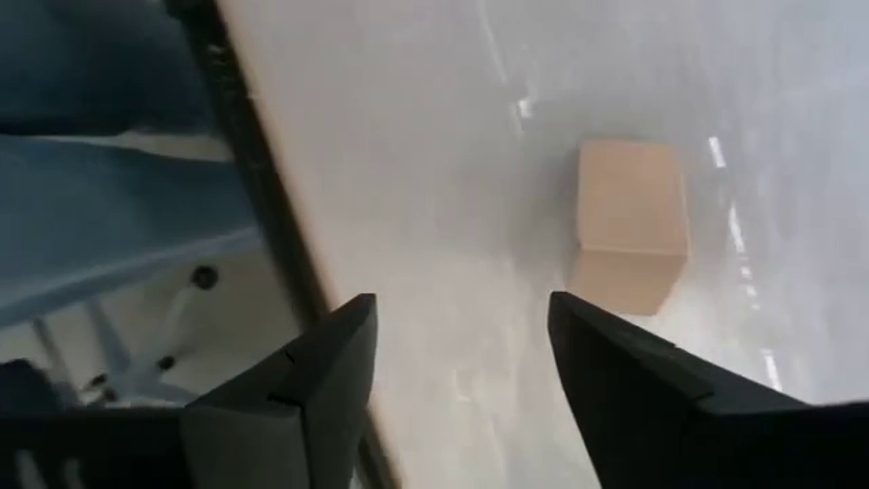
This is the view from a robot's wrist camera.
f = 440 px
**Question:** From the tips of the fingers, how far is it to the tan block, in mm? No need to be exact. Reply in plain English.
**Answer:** Measured from the fingertips, the tan block is 60 millimeters away.

